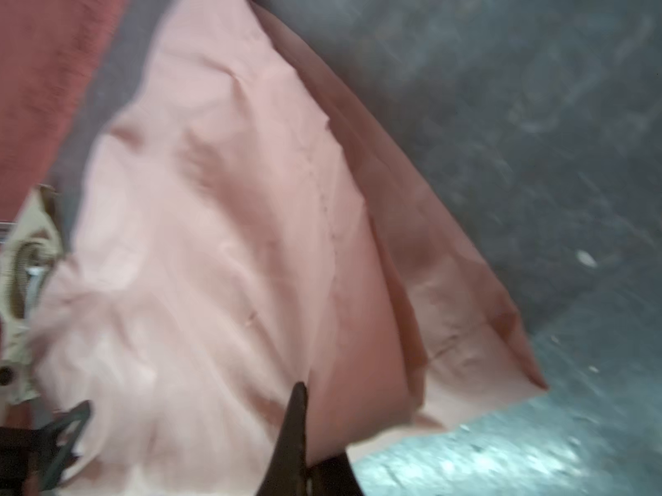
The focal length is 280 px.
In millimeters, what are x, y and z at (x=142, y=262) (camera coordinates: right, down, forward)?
(-177, 13, 246)

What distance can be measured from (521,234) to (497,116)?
0.051 meters

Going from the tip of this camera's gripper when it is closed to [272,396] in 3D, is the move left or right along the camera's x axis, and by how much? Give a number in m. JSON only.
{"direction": "left", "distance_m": 0.028}

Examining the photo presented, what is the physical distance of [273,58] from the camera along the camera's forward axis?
16.7 centimetres

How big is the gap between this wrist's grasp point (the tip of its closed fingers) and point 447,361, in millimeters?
76

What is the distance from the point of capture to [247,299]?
0.183 m

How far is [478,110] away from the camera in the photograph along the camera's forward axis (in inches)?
5.46

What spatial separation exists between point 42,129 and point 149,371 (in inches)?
19.05

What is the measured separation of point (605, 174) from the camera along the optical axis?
119 millimetres

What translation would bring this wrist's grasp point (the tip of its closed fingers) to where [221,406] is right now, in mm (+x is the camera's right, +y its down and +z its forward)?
(-69, 59, 103)

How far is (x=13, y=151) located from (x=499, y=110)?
72.1 cm

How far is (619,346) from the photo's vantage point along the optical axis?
4.61 inches

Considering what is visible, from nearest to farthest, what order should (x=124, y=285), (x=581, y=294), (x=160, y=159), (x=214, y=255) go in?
1. (x=581, y=294)
2. (x=214, y=255)
3. (x=160, y=159)
4. (x=124, y=285)

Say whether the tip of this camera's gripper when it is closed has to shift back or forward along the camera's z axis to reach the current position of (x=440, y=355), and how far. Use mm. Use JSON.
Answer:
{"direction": "forward", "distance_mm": 43}

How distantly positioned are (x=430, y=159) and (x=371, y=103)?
0.157 ft

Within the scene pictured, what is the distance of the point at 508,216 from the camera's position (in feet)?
0.437

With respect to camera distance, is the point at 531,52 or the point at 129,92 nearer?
the point at 531,52

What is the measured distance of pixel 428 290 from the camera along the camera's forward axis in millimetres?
142

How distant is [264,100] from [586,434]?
22.0cm

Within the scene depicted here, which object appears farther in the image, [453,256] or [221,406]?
[221,406]

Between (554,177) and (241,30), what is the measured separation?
0.197m

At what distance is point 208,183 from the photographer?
0.630ft

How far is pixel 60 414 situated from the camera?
0.313 m

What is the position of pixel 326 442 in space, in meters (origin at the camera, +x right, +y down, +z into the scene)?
(-0.002, 0.044, 0.069)

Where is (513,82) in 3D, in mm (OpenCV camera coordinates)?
(81, -69, 132)

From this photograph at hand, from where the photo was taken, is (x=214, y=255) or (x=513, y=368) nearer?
(x=513, y=368)

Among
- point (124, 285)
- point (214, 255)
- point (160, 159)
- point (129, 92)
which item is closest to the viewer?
point (214, 255)
